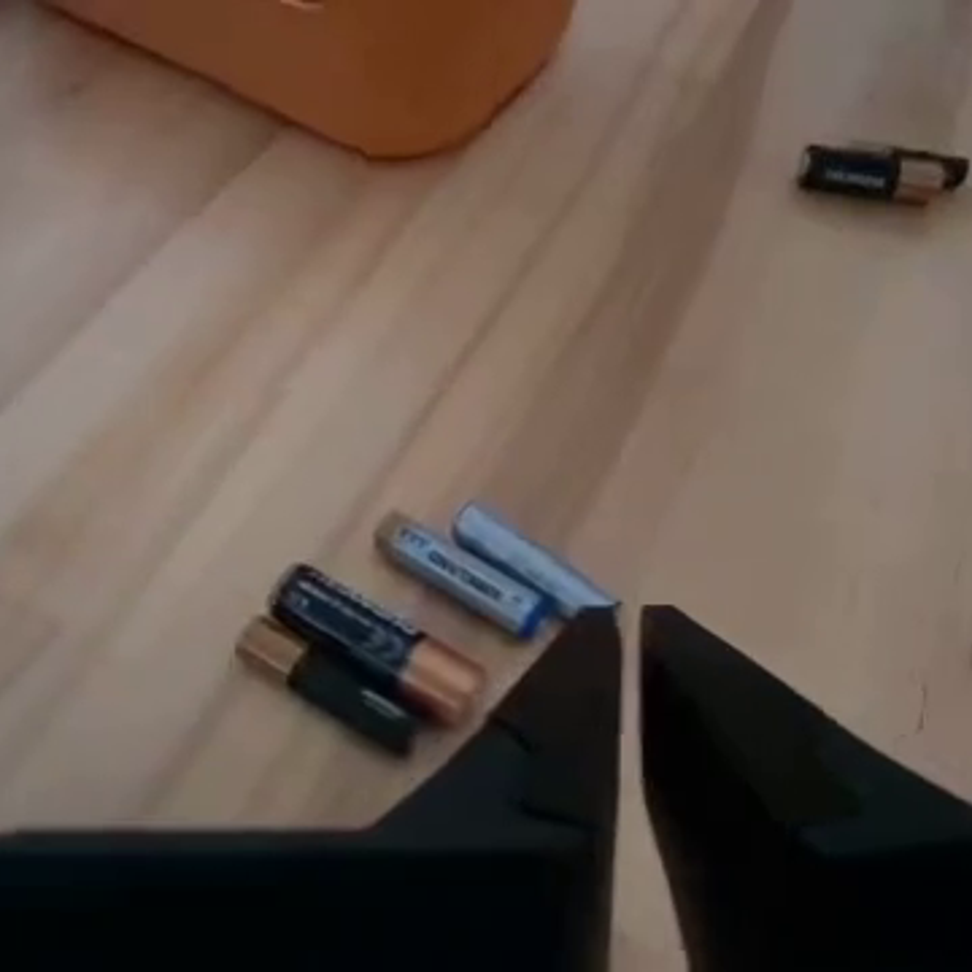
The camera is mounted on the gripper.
> Estimate from the photo: is the orange bin at (387, 71) within 20in of the gripper's fingertips in a straight line? Yes or no?
Yes
> Right or left — which way should the gripper go to back away from the silver battery at (490, 538)?
right
> In what sideways direction, relative to this photo, does the blue-silver battery at (495, 595) have to be moved to line up with the gripper?
right
> The orange bin at (387, 71) won't move. To reach it, does the silver battery at (490, 538) go up or down in the image?
up
